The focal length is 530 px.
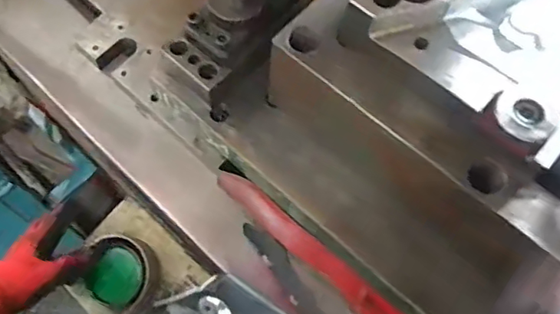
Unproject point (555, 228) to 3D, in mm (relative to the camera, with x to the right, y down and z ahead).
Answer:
(195, 51, 401)

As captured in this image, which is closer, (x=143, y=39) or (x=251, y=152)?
(x=251, y=152)

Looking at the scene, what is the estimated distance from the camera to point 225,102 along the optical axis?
0.545 metres

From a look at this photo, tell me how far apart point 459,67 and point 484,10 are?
0.054 m

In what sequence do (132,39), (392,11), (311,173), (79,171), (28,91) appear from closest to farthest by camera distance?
(392,11) → (311,173) → (132,39) → (28,91) → (79,171)

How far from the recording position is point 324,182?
0.510m

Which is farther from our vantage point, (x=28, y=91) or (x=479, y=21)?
(x=28, y=91)

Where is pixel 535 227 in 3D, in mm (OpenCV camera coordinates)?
(181, 50, 400)

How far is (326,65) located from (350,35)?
0.032 m

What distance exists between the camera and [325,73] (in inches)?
18.09

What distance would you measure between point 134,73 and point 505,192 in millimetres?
472

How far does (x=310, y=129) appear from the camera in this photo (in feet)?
1.657

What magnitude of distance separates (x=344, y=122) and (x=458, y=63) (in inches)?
4.54

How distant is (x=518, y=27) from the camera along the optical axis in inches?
17.10

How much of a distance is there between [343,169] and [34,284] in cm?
32.9

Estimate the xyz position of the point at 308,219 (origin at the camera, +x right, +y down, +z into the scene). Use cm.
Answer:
(2.5, 6.0, 52.3)

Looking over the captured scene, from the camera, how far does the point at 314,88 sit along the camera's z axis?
19.45 inches

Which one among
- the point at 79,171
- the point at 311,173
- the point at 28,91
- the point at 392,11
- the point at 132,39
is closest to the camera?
the point at 392,11

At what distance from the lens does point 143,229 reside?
646 mm

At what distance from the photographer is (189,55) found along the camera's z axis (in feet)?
1.687

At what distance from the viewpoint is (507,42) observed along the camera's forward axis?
42.9 centimetres

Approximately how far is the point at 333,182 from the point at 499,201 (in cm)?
14.8

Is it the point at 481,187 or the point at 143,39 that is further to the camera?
the point at 143,39
